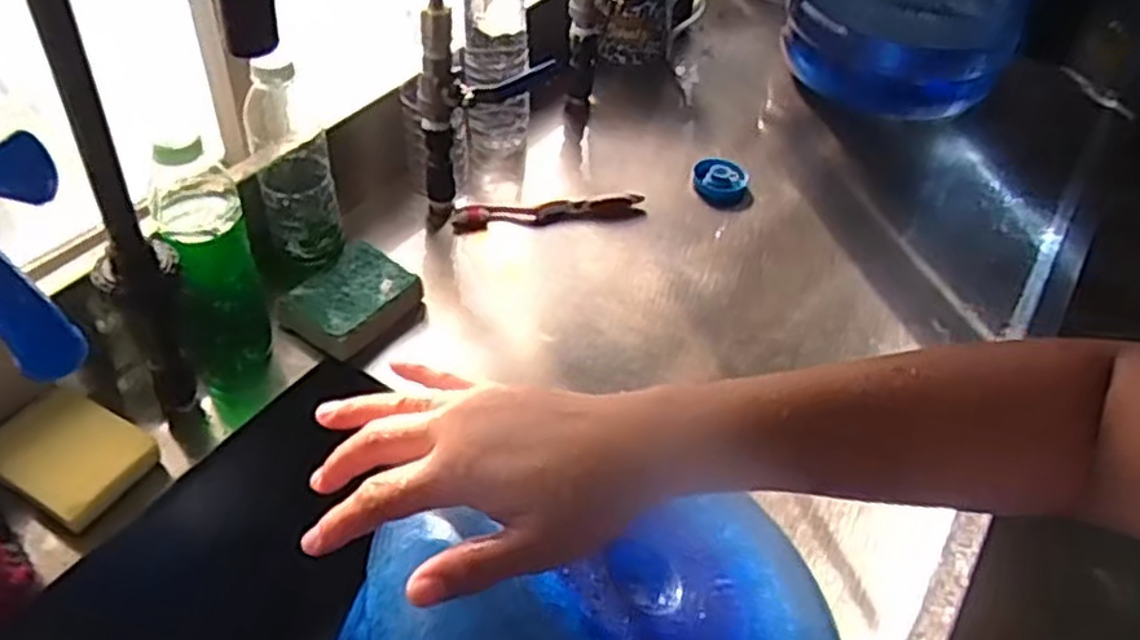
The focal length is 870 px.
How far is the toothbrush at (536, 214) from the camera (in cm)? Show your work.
Edges: (448, 221), (644, 204)
Actual size parallel to the image plane ≈ 19.2 cm
Apparent size = √((644 - 448)² + (221 - 204)²) = 197 px
Distance from the camera = focal length · actual size / apparent size = 870 · 19.2 / 197 = 84.8 cm
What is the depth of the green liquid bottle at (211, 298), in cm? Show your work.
Edges: (175, 140), (251, 415)
Actual size parallel to the image plane ≈ 21.8 cm
Apparent size = √((251 - 175)² + (415 - 140)²) = 285 px
Distance from the camera = focal length · actual size / apparent size = 870 · 21.8 / 285 = 66.5 cm
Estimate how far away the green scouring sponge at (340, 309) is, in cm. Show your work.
Edges: (303, 342), (402, 265)
Actual size parallel to the image plane ≈ 10.5 cm
Apparent size = √((402 - 303)² + (342 - 265)²) = 125 px
Distance from the camera = focal length · actual size / apparent size = 870 · 10.5 / 125 = 73.1 cm
